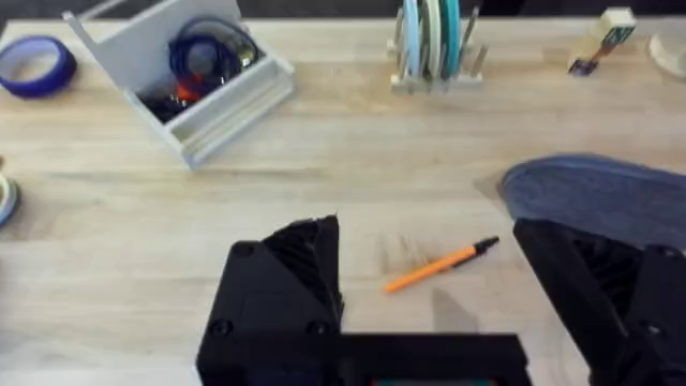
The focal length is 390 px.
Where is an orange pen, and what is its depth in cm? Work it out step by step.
Position in the image: (440, 264)
Endpoints: (385, 288), (497, 241)
Apparent span = √((497 − 385)² + (288 − 241)²) = 121 px
Actual span ≈ 14.2 cm
Distance from the camera = focal length × actual span / apparent span = 390 × 14.2 / 121 = 45.8 cm
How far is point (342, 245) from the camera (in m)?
0.452
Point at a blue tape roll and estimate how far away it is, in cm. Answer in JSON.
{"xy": [32, 64], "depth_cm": 55.7}
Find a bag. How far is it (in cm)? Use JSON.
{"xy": [600, 198], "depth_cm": 40.3}
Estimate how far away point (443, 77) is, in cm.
53.3
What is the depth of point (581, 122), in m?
0.528
